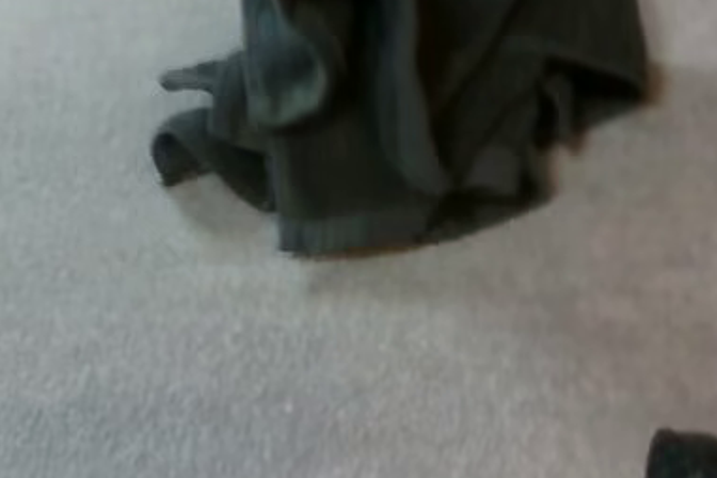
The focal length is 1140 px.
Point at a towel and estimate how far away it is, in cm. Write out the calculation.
Location: (424, 59)
Endpoints: (243, 43), (634, 102)
Span in pixels = sqrt((634 - 243)^2 + (102 - 43)^2) = 395 px
True span ≈ 18.5 cm
Distance from the camera = focal length * true span / span in pixels = 1140 * 18.5 / 395 = 53.4 cm
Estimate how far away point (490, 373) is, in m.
0.471
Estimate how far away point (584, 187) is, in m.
0.517
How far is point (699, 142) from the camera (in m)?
0.515
